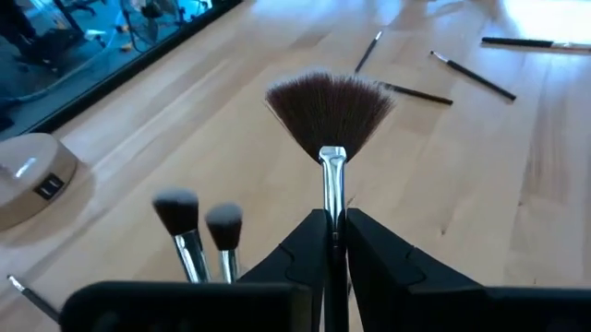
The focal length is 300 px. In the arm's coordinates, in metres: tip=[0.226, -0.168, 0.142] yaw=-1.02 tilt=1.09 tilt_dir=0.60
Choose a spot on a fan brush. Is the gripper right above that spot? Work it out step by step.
Fan brush: at (330, 105)
Going straight down, the gripper lands at: (326, 221)
Error right in the image ~ 0.004 m
Error up in the image ~ 0.036 m
Image right, in the arm's axes = (cos(yaw), sin(yaw)) = (cos(-1.02), sin(-1.02)) = (0.523, -0.852)
Image up, in the arm's axes = (-sin(yaw), cos(yaw)) = (0.852, 0.523)
Move = error right * image right + error up * image up = 0.004 * (0.523, -0.852) + 0.036 * (0.852, 0.523) = (0.033, 0.015) m
Goal = tip + move = (0.226, -0.168) + (0.033, 0.015) = (0.259, -0.153) m
Length of the move = sqrt(0.033**2 + 0.015**2) = 0.036 m
Lined up (within 0.02 m)? 0.036 >= 0.02, so no
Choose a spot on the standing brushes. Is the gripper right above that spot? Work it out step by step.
Standing brushes: at (177, 216)
Going straight down, the gripper lands at: (326, 221)
Error right in the image ~ -0.080 m
Error up in the image ~ 0.032 m
Image right, in the arm's axes = (cos(yaw), sin(yaw)) = (cos(-1.02), sin(-1.02)) = (0.523, -0.852)
Image up, in the arm's axes = (-sin(yaw), cos(yaw)) = (0.852, 0.523)
Move = error right * image right + error up * image up = -0.080 * (0.523, -0.852) + 0.032 * (0.852, 0.523) = (-0.015, 0.085) m
Goal = tip + move = (0.226, -0.168) + (-0.015, 0.085) = (0.211, -0.083) m
Length of the move = sqrt((-0.015)**2 + 0.085**2) = 0.086 m
Lined up (within 0.02 m)? 0.086 >= 0.02, so no
